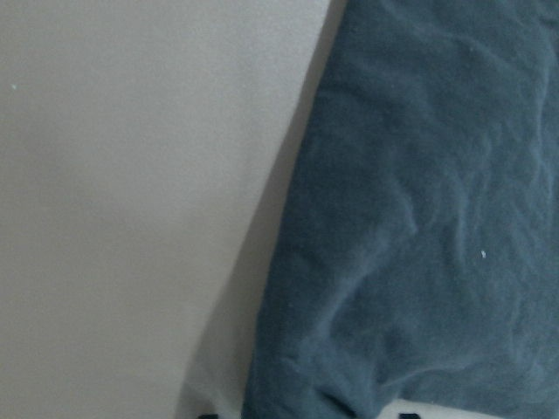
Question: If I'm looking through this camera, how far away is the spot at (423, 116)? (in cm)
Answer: 15.6 cm

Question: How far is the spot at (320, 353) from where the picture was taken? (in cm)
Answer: 15.1 cm

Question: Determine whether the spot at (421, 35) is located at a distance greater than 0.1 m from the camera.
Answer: yes

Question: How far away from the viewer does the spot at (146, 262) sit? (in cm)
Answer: 13.0 cm

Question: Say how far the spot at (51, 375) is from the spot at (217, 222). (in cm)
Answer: 6.9 cm

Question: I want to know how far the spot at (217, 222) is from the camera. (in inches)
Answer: 5.4 in

